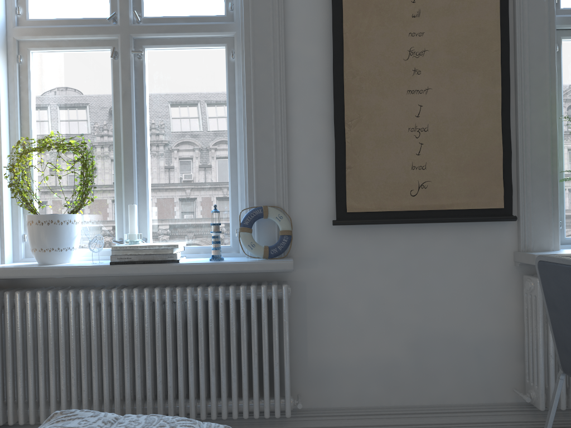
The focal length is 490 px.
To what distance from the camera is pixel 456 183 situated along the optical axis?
2122 mm

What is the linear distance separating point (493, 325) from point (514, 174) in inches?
26.3

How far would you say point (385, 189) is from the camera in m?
2.13

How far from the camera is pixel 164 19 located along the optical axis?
224 centimetres

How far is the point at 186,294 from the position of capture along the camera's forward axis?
2.04 meters

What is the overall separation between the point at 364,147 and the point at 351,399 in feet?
3.60

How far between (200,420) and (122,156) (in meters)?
1.21

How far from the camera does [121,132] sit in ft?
7.27

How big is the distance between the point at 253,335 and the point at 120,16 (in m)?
1.52

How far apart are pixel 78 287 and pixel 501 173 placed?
1.86 metres

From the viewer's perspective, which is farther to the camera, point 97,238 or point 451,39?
point 97,238

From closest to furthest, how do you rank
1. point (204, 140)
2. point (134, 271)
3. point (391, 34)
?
point (134, 271), point (391, 34), point (204, 140)

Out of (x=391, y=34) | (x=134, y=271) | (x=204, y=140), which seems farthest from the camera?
(x=204, y=140)

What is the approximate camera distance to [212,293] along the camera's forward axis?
6.58ft

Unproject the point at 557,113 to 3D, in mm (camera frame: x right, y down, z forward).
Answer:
(1191, -480, 2161)

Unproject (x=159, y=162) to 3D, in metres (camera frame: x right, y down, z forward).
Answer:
(-0.58, -0.28, 2.27)

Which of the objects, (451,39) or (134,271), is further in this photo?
(451,39)

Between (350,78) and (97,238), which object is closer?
(350,78)

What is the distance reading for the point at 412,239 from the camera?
216 cm

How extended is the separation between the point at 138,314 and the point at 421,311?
3.94ft

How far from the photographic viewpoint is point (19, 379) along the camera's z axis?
6.56 feet

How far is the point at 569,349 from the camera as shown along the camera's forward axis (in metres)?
1.39

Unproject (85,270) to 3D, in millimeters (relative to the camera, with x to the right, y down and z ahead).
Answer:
(-794, 188, 1958)
